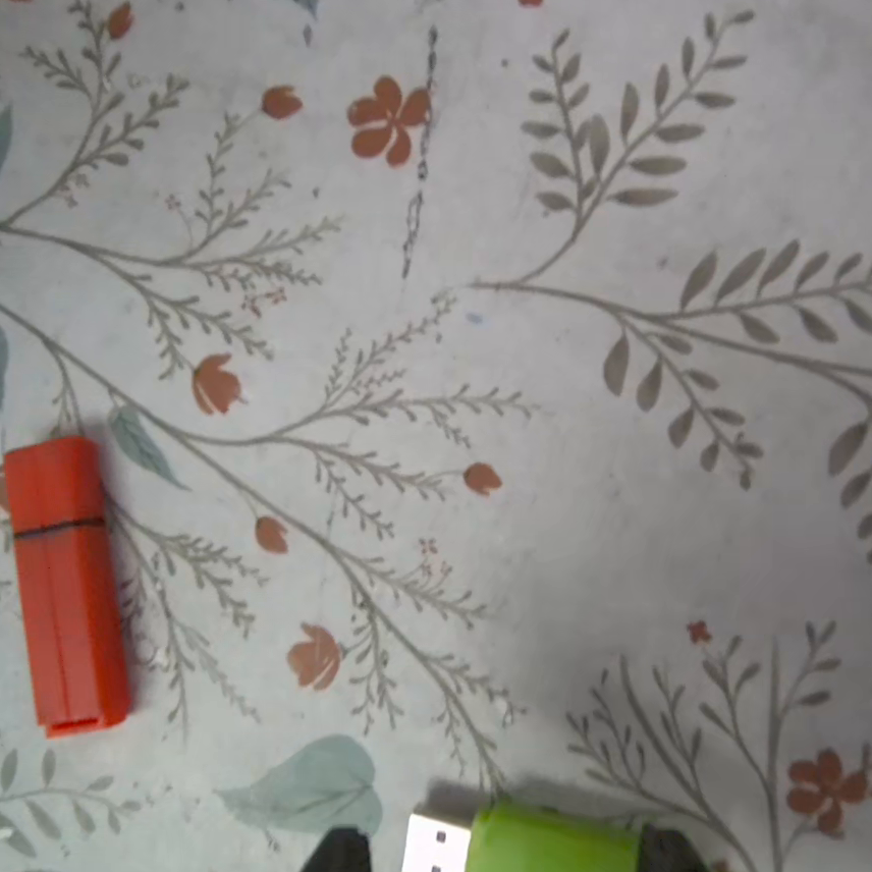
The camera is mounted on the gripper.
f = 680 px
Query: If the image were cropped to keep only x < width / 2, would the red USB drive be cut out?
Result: no
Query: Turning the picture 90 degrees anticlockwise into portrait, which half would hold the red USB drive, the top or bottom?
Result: bottom
